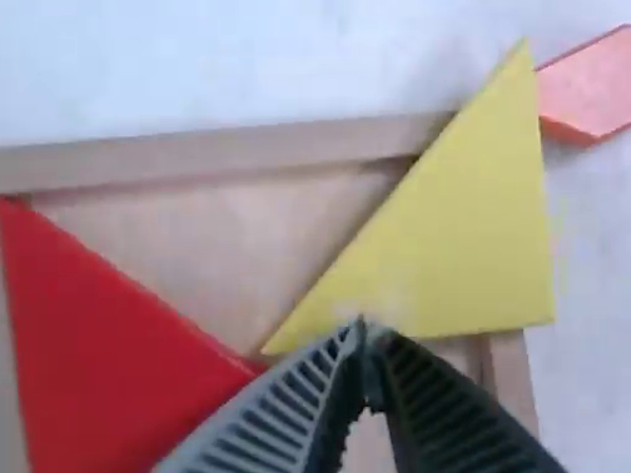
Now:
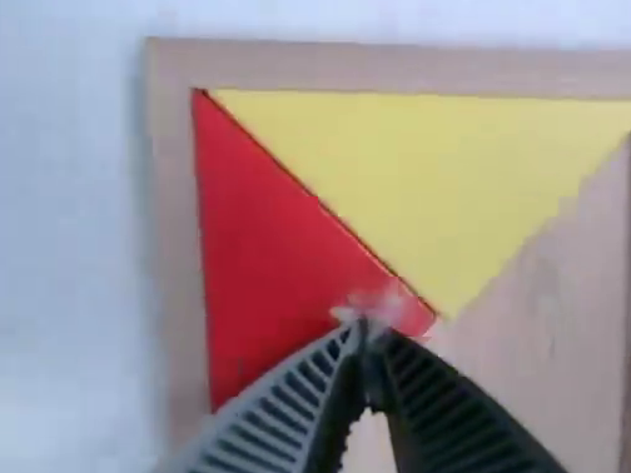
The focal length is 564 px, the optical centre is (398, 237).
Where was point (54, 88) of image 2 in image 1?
out of view
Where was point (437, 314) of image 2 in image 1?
hidden
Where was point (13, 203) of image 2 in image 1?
out of view
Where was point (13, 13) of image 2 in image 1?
out of view
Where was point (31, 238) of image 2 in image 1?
out of view
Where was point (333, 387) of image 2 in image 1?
on the gripper
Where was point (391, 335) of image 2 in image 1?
on the gripper
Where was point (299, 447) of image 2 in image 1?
on the gripper
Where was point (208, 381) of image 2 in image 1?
out of view
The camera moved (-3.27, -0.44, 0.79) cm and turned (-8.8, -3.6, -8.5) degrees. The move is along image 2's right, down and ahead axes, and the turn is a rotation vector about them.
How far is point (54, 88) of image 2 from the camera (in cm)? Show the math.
In image 1: out of view, so can't triangulate
Depth by eye ≈ 11.6 cm
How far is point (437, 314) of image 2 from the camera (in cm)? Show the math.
In image 1: hidden, so can't triangulate
Depth by eye ≈ 12.6 cm
